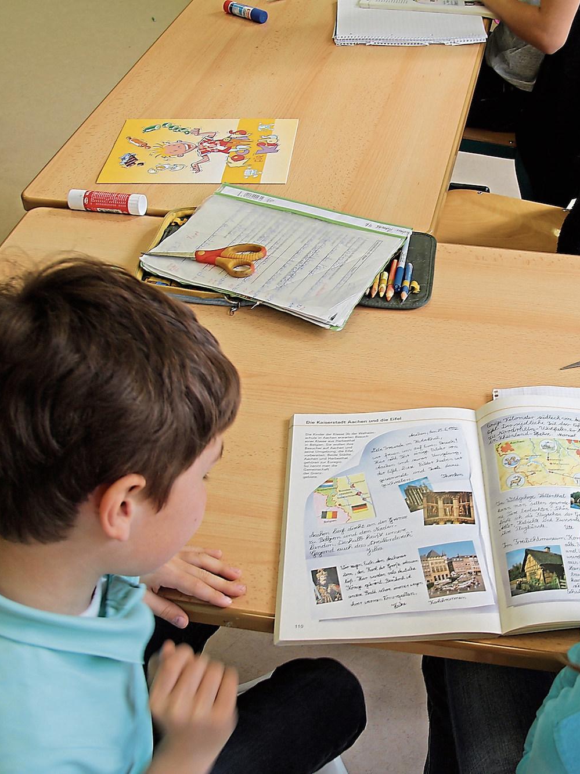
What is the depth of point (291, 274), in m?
1.188
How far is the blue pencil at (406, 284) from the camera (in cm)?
115.7
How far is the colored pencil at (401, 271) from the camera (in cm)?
117.5
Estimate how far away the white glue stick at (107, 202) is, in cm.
127.1
